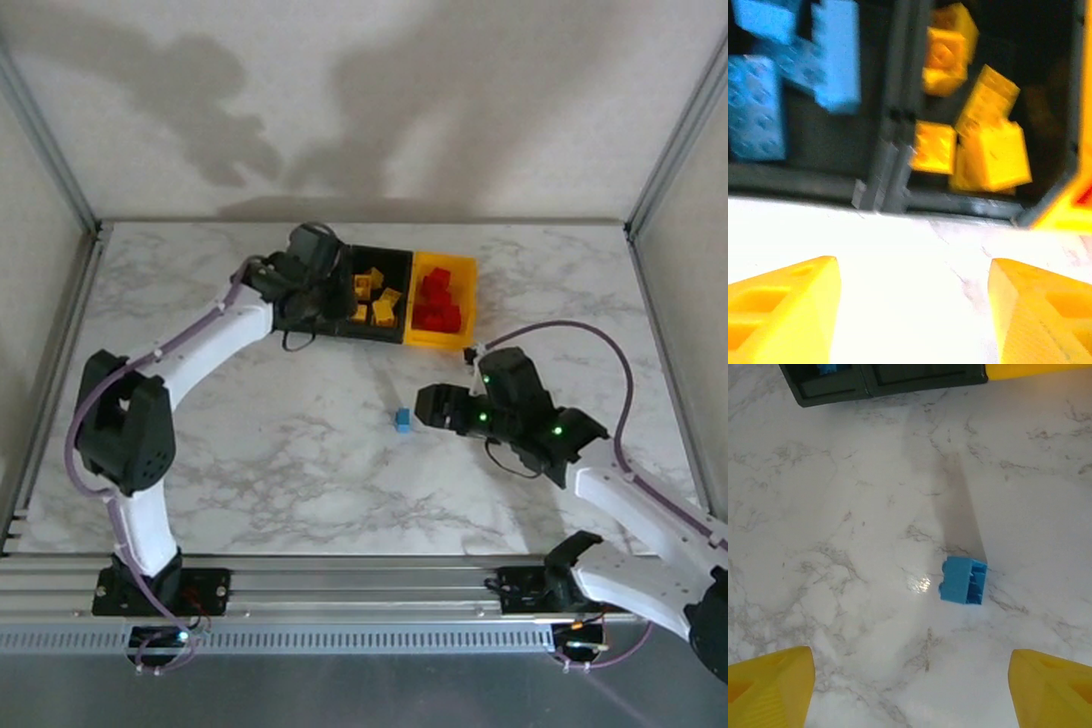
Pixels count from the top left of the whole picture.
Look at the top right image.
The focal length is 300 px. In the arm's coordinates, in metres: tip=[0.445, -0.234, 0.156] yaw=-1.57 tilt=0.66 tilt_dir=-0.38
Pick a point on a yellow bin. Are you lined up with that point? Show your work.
Yellow bin: pixel (1091, 220)
Going straight down, the gripper lands at: (865, 235)
Offset right in the image ≈ 0.175 m
Offset up in the image ≈ 0.013 m
Image right, in the arm's axes = (cos(yaw), sin(yaw)) = (cos(-1.57), sin(-1.57)) = (0.001, -1.000)
Image up, in the arm's axes = (-sin(yaw), cos(yaw)) = (1.000, 0.001)
Move = offset right · image right + offset up · image up = 0.175 · (0.001, -1.000) + 0.013 · (1.000, 0.001) = (0.013, -0.175) m
New position = tip + move = (0.445, -0.234) + (0.013, -0.175) = (0.458, -0.409) m
Length of the move = √(0.013² + (-0.175)²) = 0.175 m
Lined up (within 0.02 m)? 0.175 ≥ 0.02, so no
